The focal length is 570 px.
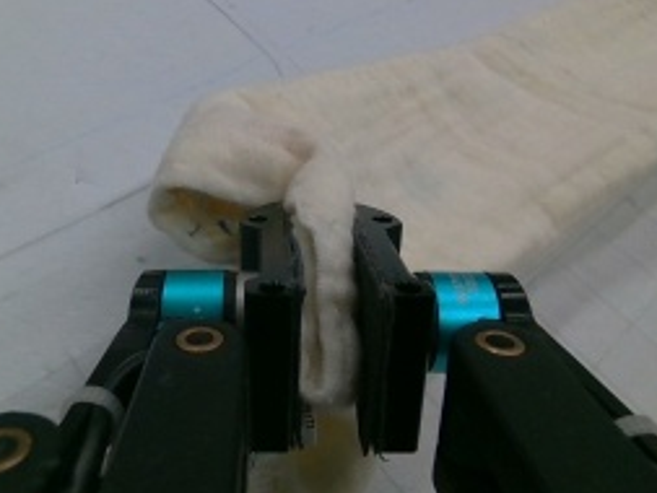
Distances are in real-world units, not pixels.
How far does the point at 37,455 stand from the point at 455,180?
110mm

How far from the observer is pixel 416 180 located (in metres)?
0.138

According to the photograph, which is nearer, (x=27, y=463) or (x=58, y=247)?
(x=27, y=463)

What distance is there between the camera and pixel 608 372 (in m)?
0.147

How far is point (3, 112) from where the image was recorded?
15.0 cm

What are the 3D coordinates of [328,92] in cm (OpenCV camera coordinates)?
(0.0, -4.1, 14.9)

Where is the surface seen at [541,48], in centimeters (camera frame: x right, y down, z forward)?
(7.0, -6.6, 19.3)

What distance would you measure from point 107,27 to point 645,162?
168mm

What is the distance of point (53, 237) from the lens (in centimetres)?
13.3

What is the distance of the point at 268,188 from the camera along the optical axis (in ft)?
0.323

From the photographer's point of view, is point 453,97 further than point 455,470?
Yes

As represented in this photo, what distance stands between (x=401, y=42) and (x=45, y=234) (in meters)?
0.143

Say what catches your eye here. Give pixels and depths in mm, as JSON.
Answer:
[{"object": "cloth", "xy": [489, 120], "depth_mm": 165}]

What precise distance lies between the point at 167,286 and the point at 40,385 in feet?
0.176

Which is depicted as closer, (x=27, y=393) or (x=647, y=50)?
(x=27, y=393)

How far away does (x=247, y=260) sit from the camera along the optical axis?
9.3cm

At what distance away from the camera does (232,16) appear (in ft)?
0.649

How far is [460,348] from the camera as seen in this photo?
0.237 feet
